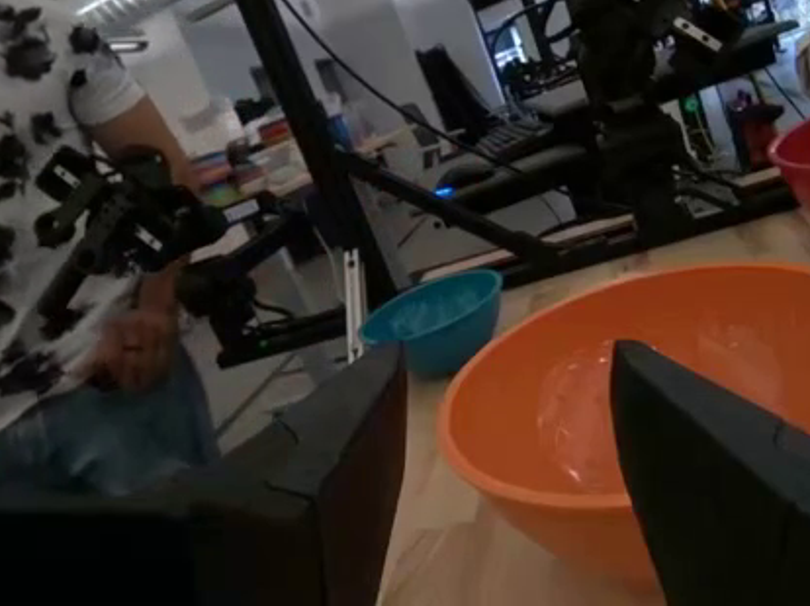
**Looking at this frame, should the TCP go left to align with the orange bowl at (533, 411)?
[A] No [B] Yes**
[A] No

**As seen by the hand camera, should the hand move up or down to line up on the orange bowl?
[A] up [B] down**
[B] down

**If the gripper moves 40 cm in the direction it points, is it still short of the orange bowl, or not?
[A] No [B] Yes**
[A] No

